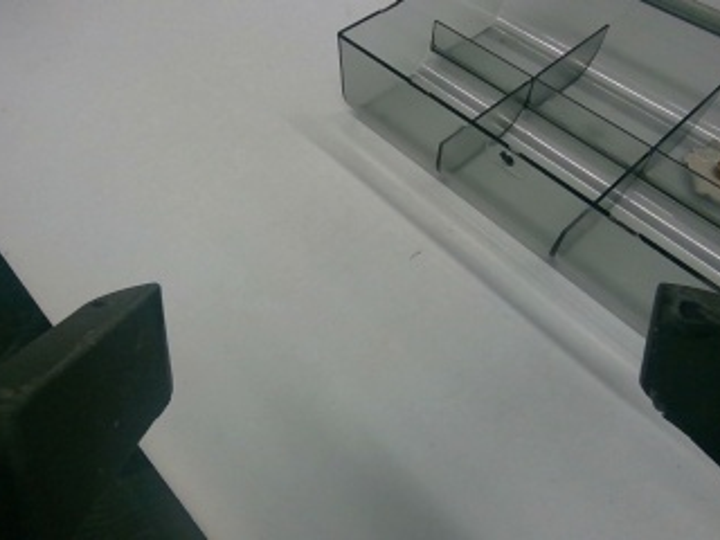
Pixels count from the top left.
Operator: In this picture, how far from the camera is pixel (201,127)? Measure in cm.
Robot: approximately 24.1 centimetres
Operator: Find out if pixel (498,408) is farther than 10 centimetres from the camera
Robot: yes
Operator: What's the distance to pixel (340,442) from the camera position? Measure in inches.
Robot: approximately 6.4 inches
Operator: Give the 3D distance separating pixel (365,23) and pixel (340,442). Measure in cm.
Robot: approximately 16.9 centimetres
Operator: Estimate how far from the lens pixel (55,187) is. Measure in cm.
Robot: approximately 22.2 centimetres
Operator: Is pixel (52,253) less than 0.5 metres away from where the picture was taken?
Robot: yes
